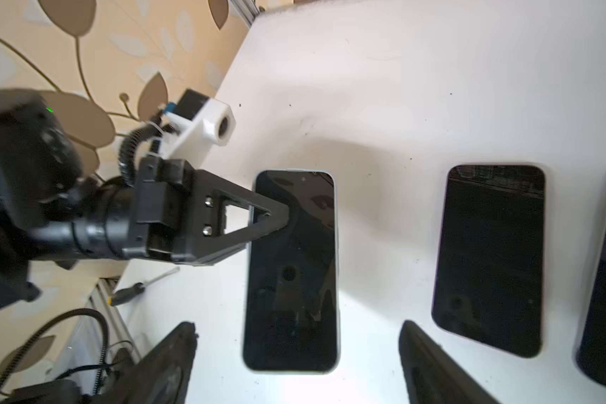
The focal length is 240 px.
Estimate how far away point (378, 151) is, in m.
0.301
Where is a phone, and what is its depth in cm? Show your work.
Location: (291, 309)
Endpoints: (248, 269), (336, 272)
Span in the image = sqrt((336 - 248)^2 + (272 - 269)^2) = 88 px
Physical span ≈ 7.0 cm
Distance from the camera = focal length * physical span / span in the image = 240 * 7.0 / 88 = 19.1 cm
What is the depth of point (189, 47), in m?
0.572
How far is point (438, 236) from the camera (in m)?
0.238
